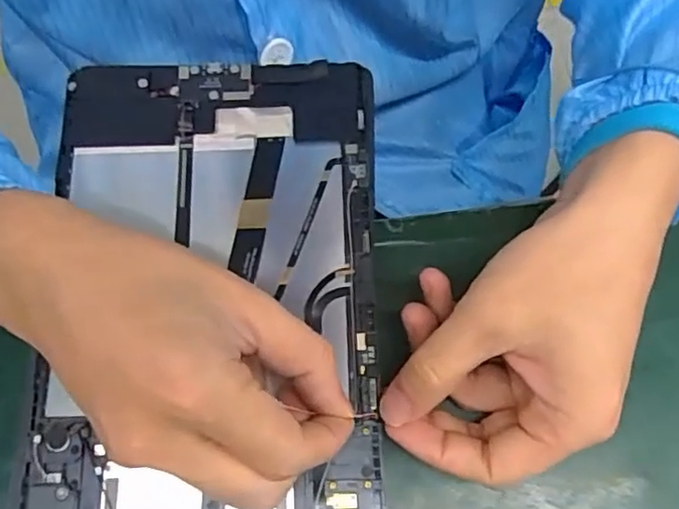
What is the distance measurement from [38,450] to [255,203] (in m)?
0.143

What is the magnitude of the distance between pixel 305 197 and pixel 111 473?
0.491 feet

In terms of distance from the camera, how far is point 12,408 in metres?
0.280

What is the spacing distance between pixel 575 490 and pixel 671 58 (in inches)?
7.54

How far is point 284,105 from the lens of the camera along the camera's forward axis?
31.0 cm

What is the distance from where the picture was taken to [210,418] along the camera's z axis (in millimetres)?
183

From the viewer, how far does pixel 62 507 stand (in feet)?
0.789

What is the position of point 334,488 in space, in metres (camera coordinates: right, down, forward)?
(-0.002, 0.097, 0.245)

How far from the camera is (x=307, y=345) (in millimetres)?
233

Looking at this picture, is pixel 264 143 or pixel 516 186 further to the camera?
pixel 516 186

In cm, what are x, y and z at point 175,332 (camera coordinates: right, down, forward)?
(-5.3, 2.5, 19.2)

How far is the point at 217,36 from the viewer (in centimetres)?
31.9

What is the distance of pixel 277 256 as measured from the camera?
0.927 ft

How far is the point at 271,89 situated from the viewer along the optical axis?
0.312 m

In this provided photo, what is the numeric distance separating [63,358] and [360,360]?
120mm

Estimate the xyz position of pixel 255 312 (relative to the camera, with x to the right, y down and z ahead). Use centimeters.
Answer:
(-3.2, 2.2, 22.8)

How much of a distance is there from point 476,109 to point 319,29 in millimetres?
185

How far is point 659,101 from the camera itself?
25.9 centimetres

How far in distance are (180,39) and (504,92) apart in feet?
0.928
